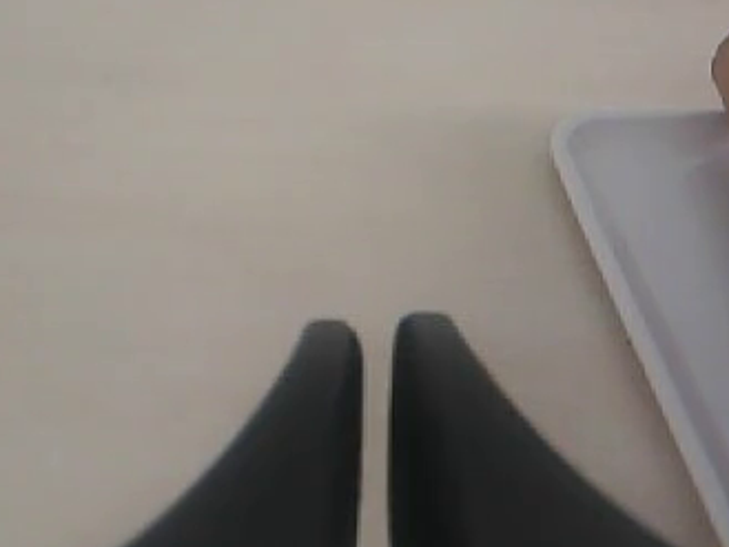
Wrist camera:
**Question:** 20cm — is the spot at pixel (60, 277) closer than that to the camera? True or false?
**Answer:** false

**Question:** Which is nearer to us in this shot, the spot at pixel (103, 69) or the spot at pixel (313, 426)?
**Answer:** the spot at pixel (313, 426)

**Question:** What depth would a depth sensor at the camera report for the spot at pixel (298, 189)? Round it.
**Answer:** 44cm

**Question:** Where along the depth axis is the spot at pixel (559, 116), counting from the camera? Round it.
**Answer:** 49cm

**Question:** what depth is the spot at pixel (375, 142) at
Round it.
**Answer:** 47cm

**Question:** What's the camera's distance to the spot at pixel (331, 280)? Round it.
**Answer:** 40cm

